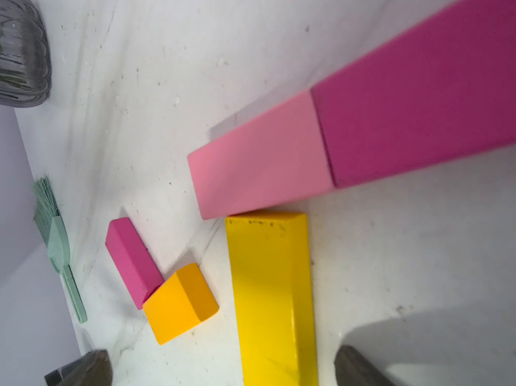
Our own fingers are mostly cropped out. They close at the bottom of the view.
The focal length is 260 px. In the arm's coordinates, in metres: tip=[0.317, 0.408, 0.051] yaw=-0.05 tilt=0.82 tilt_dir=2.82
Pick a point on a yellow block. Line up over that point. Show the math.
Yellow block: at (272, 316)
Spot straight below the gripper: (255, 337)
Error right in the picture ≈ 0.007 m
Error up in the picture ≈ 0.013 m
Picture right, in the arm's axes = (cos(yaw), sin(yaw)) = (cos(-0.05), sin(-0.05)) = (0.999, -0.050)
Picture up, in the arm's axes = (-sin(yaw), cos(yaw)) = (0.050, 0.999)
Move = error right × picture right + error up × picture up = 0.007 × (0.999, -0.050) + 0.013 × (0.050, 0.999) = (0.008, 0.013) m
Target = tip + move = (0.317, 0.408) + (0.008, 0.013) = (0.325, 0.421) m
Length of the move = √(0.008² + 0.013²) = 0.015 m
Lined up before moving (within 0.02 m)? 0.015 < 0.02, so yes
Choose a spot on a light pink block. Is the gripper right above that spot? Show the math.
Light pink block: at (260, 163)
Spot straight below the gripper: (255, 337)
Error right in the picture ≈ 0.001 m
Error up in the picture ≈ 0.067 m
Picture right, in the arm's axes = (cos(yaw), sin(yaw)) = (cos(-0.05), sin(-0.05)) = (0.999, -0.050)
Picture up, in the arm's axes = (-sin(yaw), cos(yaw)) = (0.050, 0.999)
Move = error right × picture right + error up × picture up = 0.001 × (0.999, -0.050) + 0.067 × (0.050, 0.999) = (0.004, 0.067) m
Target = tip + move = (0.317, 0.408) + (0.004, 0.067) = (0.321, 0.475) m
Length of the move = √(0.004² + 0.067²) = 0.067 m
Lined up (within 0.02 m)? 0.067 ≥ 0.02, so no
